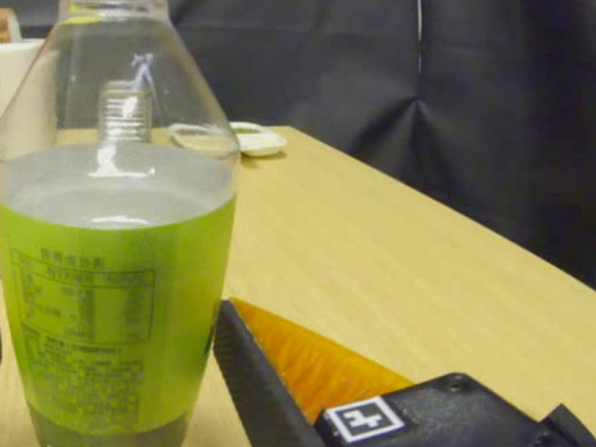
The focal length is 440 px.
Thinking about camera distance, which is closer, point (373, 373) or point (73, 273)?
point (73, 273)

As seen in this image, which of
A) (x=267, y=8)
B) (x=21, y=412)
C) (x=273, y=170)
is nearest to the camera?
(x=21, y=412)

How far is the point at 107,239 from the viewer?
0.090 metres

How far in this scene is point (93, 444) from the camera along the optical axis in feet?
0.396

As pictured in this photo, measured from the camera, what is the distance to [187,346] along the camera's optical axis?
0.397 feet

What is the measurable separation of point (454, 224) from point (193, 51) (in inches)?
22.71

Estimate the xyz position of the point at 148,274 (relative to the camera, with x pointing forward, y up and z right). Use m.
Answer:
(0.099, -0.014, -0.034)

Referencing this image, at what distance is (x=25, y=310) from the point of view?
0.324 ft

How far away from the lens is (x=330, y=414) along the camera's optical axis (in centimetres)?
9.0

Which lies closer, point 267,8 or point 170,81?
point 170,81

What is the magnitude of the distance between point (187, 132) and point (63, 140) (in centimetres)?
3.0

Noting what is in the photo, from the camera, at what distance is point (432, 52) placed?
0.837m

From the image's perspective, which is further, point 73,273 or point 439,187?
point 439,187

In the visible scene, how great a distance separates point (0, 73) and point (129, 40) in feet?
1.229

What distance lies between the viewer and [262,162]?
1.746ft

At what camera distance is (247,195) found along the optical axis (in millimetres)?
425

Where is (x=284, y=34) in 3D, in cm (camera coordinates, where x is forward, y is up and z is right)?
(77.3, 40.0, -0.5)

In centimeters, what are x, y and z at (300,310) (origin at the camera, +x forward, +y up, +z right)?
(27.1, -6.1, 0.5)

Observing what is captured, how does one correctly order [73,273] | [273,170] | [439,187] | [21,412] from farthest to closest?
[439,187] > [273,170] > [21,412] > [73,273]

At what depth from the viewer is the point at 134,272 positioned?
0.097 metres

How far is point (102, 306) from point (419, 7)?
3.116ft

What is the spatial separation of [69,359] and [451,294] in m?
0.264

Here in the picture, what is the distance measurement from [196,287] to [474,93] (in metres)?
0.823
